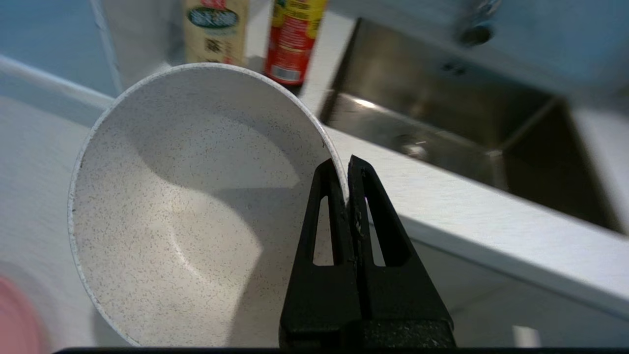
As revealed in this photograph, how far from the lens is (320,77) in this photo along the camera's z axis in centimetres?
54.5

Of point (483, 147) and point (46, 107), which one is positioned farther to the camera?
point (483, 147)

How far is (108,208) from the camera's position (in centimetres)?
15.6

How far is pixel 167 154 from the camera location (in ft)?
0.549

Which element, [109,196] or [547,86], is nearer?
[109,196]

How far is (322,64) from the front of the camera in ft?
1.878

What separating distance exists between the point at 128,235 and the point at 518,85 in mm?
820

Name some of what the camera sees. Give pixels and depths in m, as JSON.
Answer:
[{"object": "speckled white round bowl", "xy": [186, 207], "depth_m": 0.181}]

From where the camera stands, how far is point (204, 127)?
0.532 feet

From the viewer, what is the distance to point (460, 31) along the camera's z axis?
0.712 metres

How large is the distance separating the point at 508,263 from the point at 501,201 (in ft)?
0.273

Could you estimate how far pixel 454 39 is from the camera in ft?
2.380

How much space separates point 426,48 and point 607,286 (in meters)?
0.548

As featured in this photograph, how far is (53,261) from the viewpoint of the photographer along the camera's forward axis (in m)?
0.283

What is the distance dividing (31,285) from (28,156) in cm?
14.7

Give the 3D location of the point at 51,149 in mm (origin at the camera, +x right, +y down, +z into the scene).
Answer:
(-279, -35, 342)

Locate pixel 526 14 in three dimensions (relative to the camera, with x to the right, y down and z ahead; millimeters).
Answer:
(467, -365, 681)

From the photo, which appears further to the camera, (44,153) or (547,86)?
(547,86)
